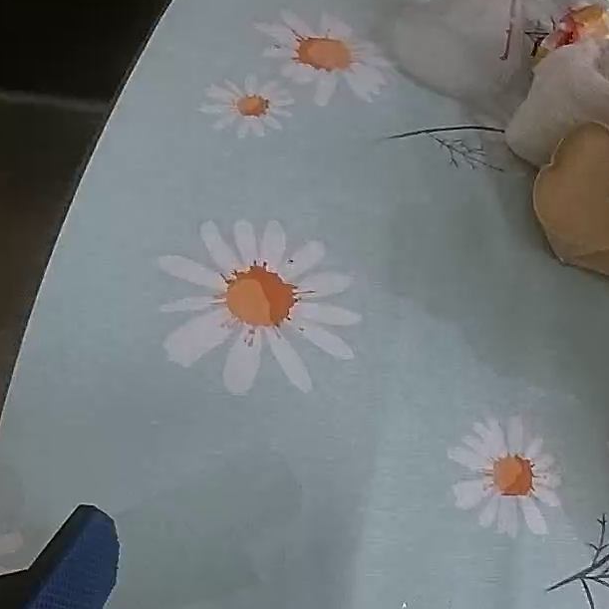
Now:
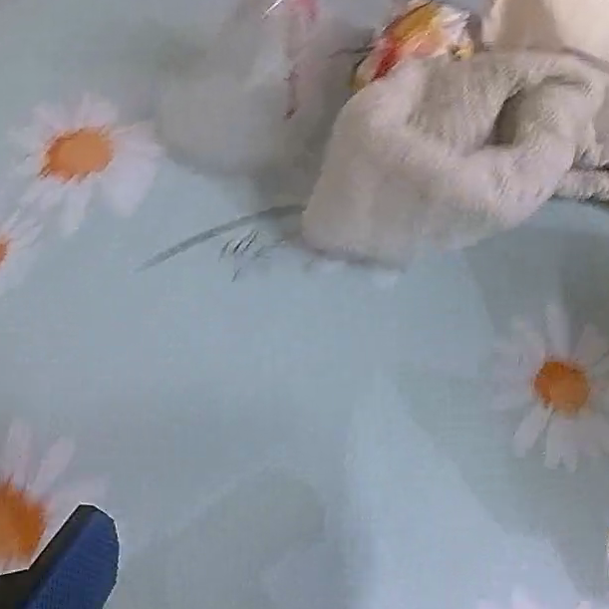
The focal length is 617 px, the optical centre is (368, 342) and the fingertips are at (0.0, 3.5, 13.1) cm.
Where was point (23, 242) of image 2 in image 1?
[281, 103]
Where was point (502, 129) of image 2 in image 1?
out of view
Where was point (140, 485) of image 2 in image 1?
[376, 286]
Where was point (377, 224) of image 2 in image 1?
[566, 139]
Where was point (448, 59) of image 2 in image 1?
out of view
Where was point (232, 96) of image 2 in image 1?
[452, 37]
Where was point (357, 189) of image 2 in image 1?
[555, 112]
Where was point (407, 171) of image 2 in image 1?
[597, 101]
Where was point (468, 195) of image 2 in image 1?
out of view
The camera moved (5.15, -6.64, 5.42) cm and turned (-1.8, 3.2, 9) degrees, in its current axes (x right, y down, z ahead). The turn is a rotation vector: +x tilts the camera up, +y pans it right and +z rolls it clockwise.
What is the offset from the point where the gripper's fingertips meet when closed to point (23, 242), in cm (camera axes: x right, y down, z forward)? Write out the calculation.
Match in image 1: (281, 103)
Lens distortion: too large to triangulate
Depth by eye ≈ 18.4 cm
Right of the camera ≈ -11.7 cm
Down from the camera ≈ -3.4 cm
Offset = (right, down, depth) - fingertips = (-11.7, -3.4, 18.4) - (0.0, 3.5, 13.1) = (-11.7, -6.9, 5.3) cm
Between the fingers? no
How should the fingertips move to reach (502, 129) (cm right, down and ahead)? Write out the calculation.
Match in image 1: out of view, so can't triangulate
Depth by eye ≈ 17.8 cm
Right of the camera ≈ 4.1 cm
Down from the camera ≈ -6.5 cm
Offset = (right, down, depth) - fingertips = (4.1, -6.5, 17.8) - (0.0, 3.5, 13.1) = (4.1, -10.0, 4.7) cm
Between the fingers? no
